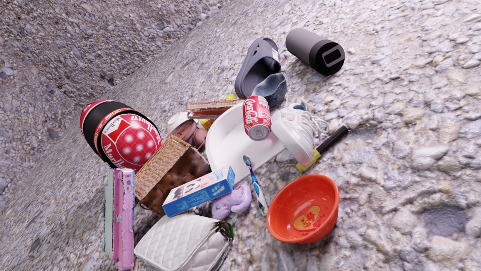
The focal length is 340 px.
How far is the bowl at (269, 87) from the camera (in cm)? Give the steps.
Opposite edges: (282, 73), (266, 100)
Actual size across the line of sight ~ 8.5 cm
Apparent size = sqrt((282 - 266)**2 + (100 - 73)**2) = 31 px
Distance from the camera = focal length * actual size / apparent size = 340 * 8.5 / 31 = 93.2 cm
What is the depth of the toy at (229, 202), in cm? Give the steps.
Opposite edges: (211, 215), (251, 193)
Actual size across the line of sight ~ 9.4 cm
Apparent size = sqrt((251 - 211)**2 + (215 - 193)**2) = 46 px
Distance from the camera = focal length * actual size / apparent size = 340 * 9.4 / 46 = 69.5 cm
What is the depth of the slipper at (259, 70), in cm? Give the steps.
Opposite edges: (234, 85), (278, 50)
Actual size across the line of sight ~ 17.3 cm
Apparent size = sqrt((278 - 234)**2 + (85 - 50)**2) = 56 px
Distance from the camera = focal length * actual size / apparent size = 340 * 17.3 / 56 = 105.0 cm
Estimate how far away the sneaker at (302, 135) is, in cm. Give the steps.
Opposite edges: (272, 114), (311, 161)
Actual size across the line of sight ~ 12.2 cm
Apparent size = sqrt((311 - 272)**2 + (161 - 114)**2) = 61 px
Distance from the camera = focal length * actual size / apparent size = 340 * 12.2 / 61 = 68.0 cm
